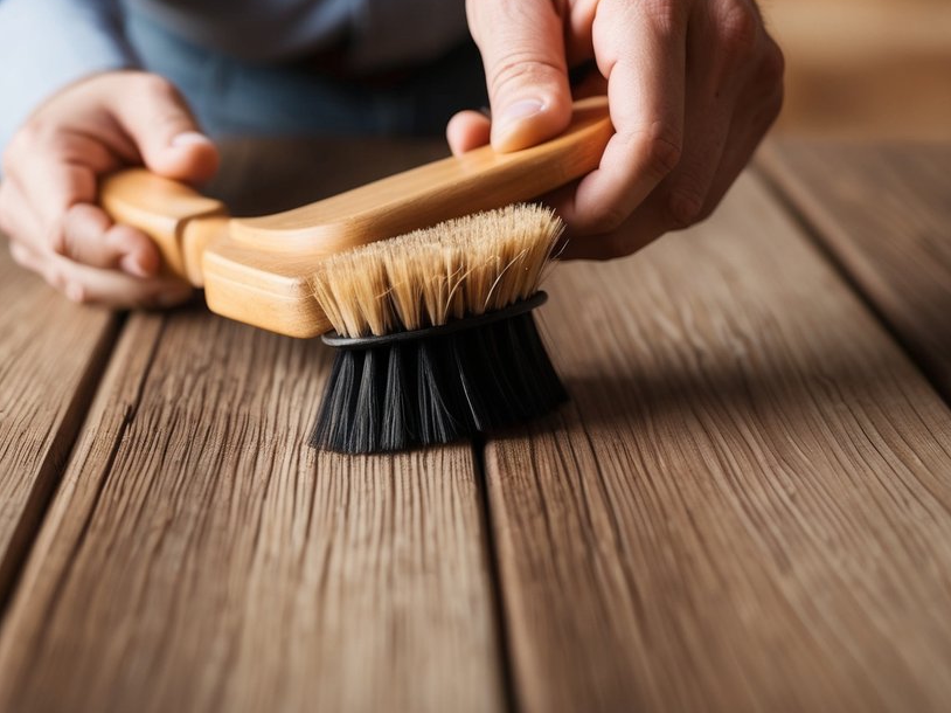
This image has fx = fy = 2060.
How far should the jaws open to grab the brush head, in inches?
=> 3.9in.
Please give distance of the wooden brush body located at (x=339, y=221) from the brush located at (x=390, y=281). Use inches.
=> 1.6in.
